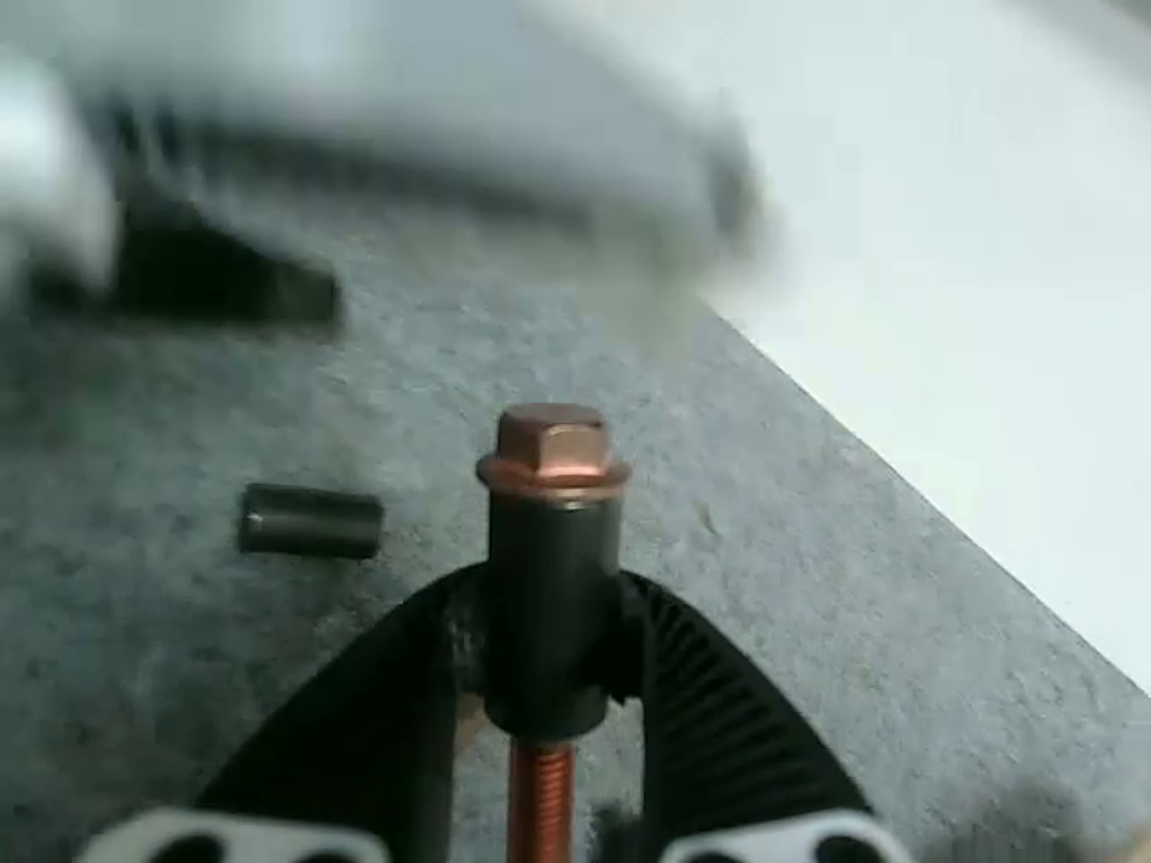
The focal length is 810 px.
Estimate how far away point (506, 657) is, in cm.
11.2
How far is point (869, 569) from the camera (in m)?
0.346
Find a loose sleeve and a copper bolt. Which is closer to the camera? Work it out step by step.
Loose sleeve: at (310, 522), depth ≈ 20.4 cm
Copper bolt: at (553, 452), depth ≈ 11.0 cm
Comparison: 11.0 < 20.4
Closer to the camera: copper bolt
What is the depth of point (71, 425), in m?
0.201
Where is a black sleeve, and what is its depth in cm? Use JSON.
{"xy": [549, 567], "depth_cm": 10.9}
